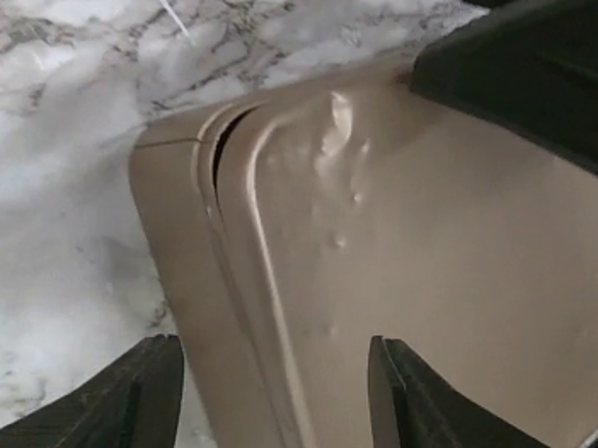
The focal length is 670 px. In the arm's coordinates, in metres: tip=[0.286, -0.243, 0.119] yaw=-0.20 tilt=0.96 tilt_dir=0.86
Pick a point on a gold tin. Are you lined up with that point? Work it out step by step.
Gold tin: at (452, 278)
Spot straight below the gripper: (114, 304)
Error right in the image ≈ 0.095 m
Error up in the image ≈ 0.009 m
Image right, in the arm's axes = (cos(yaw), sin(yaw)) = (cos(-0.20), sin(-0.20)) = (0.980, -0.199)
Image up, in the arm's axes = (-sin(yaw), cos(yaw)) = (0.199, 0.980)
Move = error right × image right + error up × image up = 0.095 × (0.980, -0.199) + 0.009 × (0.199, 0.980) = (0.095, -0.010) m
Target = tip + move = (0.286, -0.243) + (0.095, -0.010) = (0.381, -0.253) m
Length of the move = √(0.095² + (-0.010)²) = 0.096 m
Lined up (within 0.02 m)? 0.096 ≥ 0.02, so no
